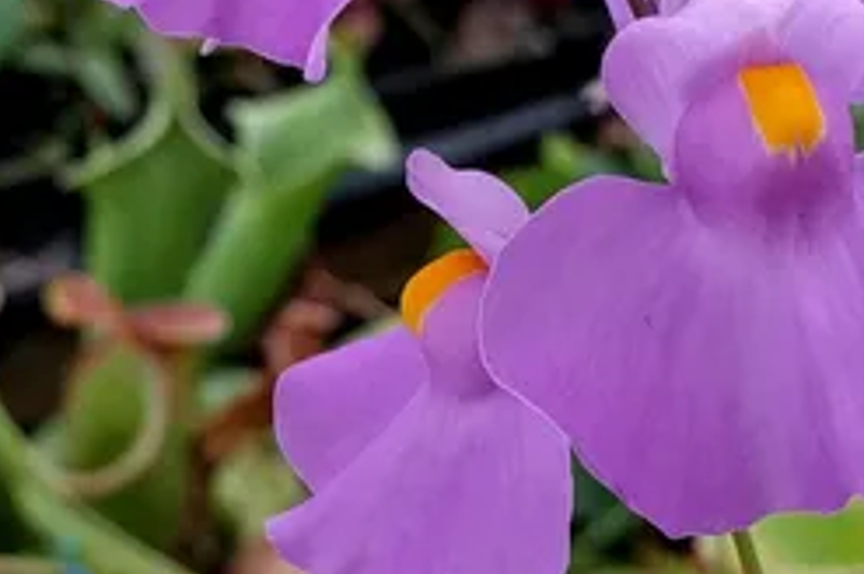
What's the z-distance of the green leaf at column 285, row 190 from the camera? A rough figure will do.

It's about 13 in away.

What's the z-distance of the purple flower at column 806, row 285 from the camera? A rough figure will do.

It's about 7 in away.

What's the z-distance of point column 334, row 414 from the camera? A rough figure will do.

It's about 8 in away.

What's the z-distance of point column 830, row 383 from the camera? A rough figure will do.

It's about 7 in away.

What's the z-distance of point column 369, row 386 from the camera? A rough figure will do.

It's about 8 in away.

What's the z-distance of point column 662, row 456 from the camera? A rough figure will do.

It's about 7 in away.

